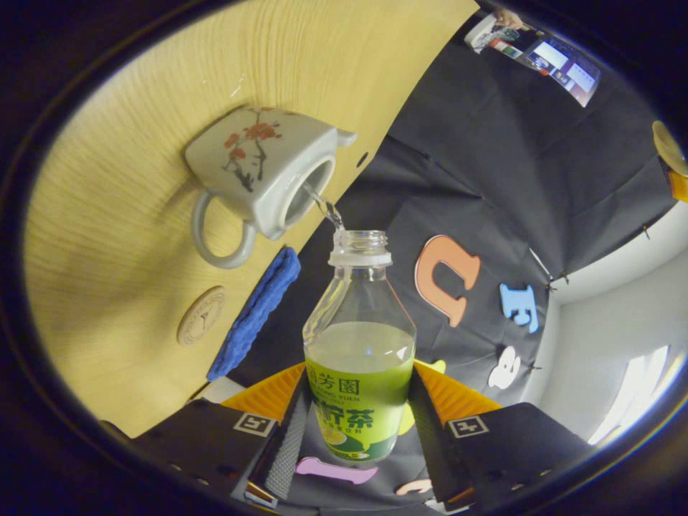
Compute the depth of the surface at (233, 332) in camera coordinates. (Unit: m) 0.332 m
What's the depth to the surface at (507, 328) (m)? 0.840 m
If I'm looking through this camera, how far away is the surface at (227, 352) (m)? 0.319 m
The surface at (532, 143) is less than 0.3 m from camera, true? No
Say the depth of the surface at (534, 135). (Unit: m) 0.557 m
